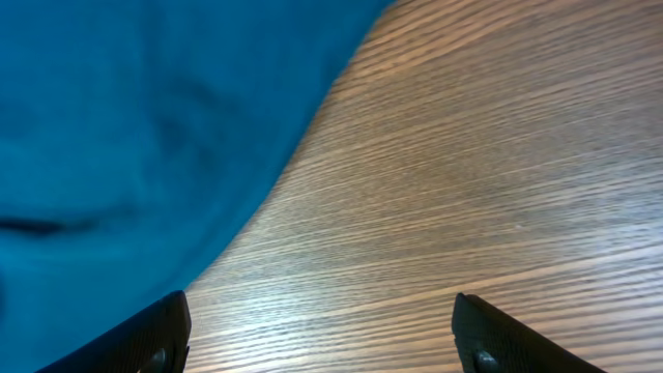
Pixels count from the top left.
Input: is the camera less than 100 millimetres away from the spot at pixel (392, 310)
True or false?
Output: false
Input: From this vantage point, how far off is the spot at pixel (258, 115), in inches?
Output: Looks like 7.3 inches.
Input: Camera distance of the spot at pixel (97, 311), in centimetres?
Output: Approximately 25.7 centimetres.
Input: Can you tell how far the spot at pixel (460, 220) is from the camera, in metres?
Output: Estimated at 0.178 metres.
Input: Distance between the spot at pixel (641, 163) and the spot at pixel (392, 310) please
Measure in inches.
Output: I get 5.7 inches.
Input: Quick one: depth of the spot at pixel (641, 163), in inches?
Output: Depth: 6.0 inches.
